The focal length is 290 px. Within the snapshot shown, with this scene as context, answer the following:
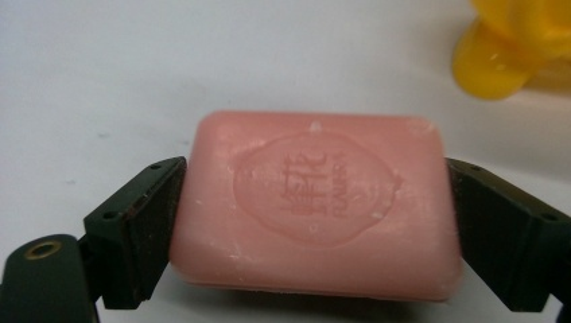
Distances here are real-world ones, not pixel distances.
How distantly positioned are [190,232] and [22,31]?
164mm

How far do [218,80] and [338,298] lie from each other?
0.336 ft

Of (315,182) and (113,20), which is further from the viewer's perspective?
(113,20)

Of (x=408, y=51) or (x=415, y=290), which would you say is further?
(x=408, y=51)

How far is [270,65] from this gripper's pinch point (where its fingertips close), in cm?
5.8

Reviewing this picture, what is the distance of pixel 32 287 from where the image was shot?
0.051 metres

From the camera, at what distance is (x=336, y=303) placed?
8.2cm

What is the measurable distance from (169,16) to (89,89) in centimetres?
5.5

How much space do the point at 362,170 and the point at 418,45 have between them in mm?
94

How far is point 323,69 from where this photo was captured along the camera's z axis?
0.133 m

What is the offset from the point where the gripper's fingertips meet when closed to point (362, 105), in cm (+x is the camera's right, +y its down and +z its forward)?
(2.4, -3.0, 1.2)

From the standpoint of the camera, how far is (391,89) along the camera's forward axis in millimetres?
127

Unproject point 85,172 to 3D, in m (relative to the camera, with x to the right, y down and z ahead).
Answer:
(-0.081, 0.005, 0.118)

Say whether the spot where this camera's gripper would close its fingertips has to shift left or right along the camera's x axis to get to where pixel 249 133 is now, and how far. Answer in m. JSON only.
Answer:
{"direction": "left", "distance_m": 0.018}

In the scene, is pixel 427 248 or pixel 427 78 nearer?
pixel 427 248

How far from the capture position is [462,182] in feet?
0.262

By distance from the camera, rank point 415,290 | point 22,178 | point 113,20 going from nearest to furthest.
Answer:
point 415,290 → point 22,178 → point 113,20

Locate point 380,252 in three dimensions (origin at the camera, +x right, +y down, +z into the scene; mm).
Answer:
(22, 21, 68)

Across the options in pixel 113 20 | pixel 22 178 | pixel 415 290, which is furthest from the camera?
pixel 113 20

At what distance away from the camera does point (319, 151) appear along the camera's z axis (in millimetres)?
77

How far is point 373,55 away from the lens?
0.444 feet

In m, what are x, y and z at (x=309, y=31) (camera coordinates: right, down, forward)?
(0.012, -0.064, 0.143)

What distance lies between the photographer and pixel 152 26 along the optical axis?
0.150 m

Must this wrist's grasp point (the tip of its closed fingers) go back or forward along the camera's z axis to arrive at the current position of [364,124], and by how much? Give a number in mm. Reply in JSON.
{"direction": "back", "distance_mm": 32}

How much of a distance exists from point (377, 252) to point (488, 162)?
2.91 inches

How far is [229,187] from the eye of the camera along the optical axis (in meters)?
0.076
